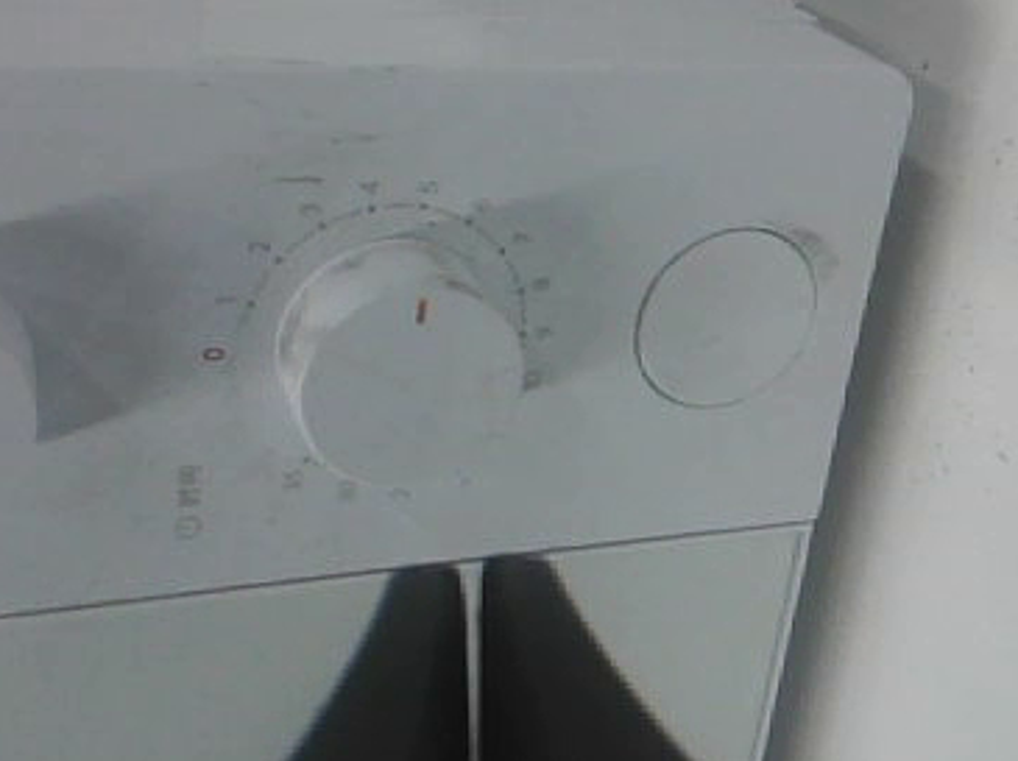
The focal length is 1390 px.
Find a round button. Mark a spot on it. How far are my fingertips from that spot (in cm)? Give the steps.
Where the fingertips would meet: pixel (441, 661), depth ~ 12.0 cm
Round button: pixel (726, 313), depth ~ 24.2 cm
Forward = object depth - fingertip depth = 24.2 - 12.0 = 12.2 cm
Right of the fingertips ~ 5.0 cm
Down from the fingertips ~ -2.9 cm
Total distance = sqrt(forward**2 + right**2 + down**2) = sqrt(12.2**2 + 5.0**2 + (-2.9)**2) = 13.5 cm
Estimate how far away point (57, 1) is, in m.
0.223
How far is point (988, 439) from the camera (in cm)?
24.6
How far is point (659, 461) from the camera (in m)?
0.252
